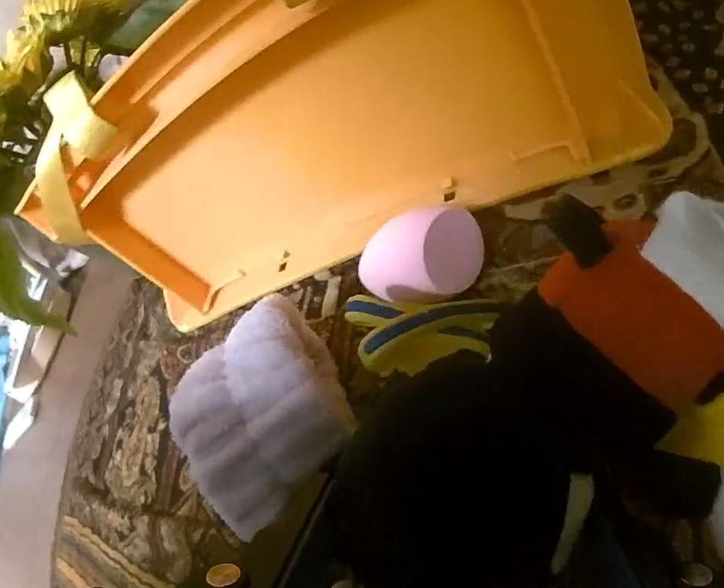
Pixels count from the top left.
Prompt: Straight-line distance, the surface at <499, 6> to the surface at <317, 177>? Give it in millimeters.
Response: Approximately 105 millimeters

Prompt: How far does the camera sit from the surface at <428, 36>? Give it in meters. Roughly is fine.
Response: Approximately 0.15 meters

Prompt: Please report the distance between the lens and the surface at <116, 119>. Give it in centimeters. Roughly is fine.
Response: Approximately 16 centimeters

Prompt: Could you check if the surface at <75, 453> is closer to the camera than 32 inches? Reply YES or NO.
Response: YES

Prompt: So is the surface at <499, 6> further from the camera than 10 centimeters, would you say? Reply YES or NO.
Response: YES

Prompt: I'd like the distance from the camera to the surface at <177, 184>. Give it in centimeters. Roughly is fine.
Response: Approximately 21 centimeters

